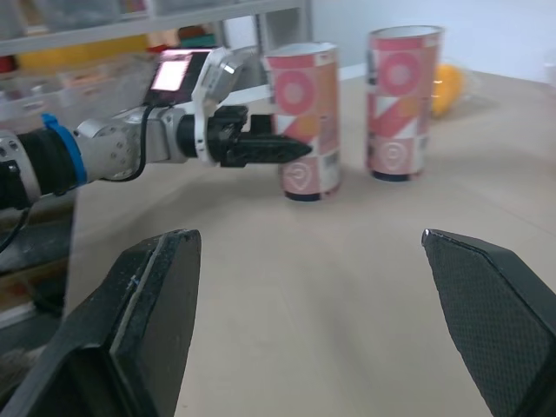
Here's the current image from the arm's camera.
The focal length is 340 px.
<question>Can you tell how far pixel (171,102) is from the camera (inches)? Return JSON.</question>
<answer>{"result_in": 13.5}</answer>
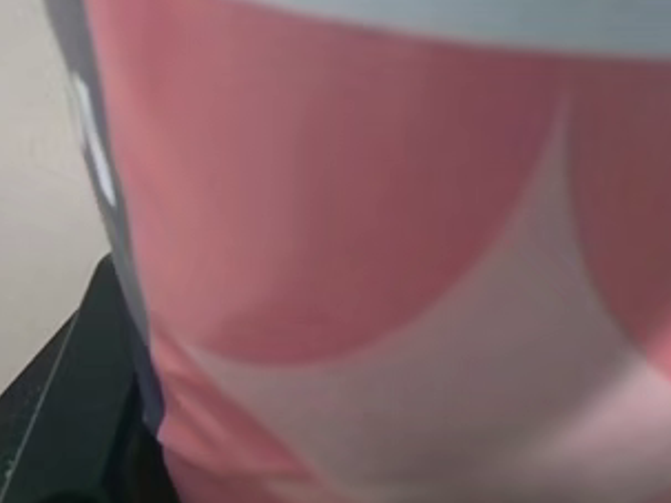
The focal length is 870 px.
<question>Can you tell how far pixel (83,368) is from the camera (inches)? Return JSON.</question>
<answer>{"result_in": 2.6}</answer>
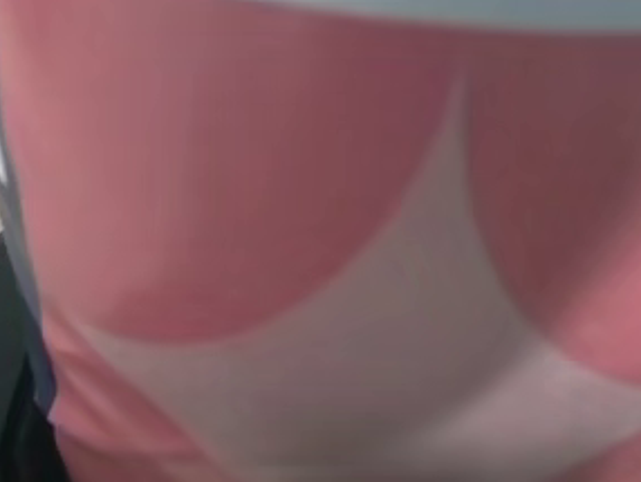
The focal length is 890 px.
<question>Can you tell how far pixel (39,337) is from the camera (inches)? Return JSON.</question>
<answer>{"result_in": 2.3}</answer>
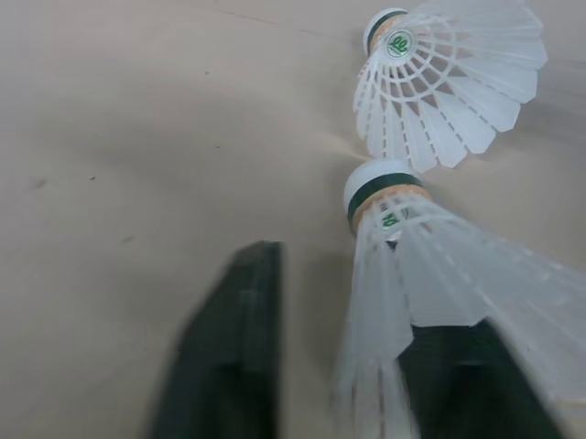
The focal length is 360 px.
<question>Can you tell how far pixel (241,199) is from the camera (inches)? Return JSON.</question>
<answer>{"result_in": 4.7}</answer>
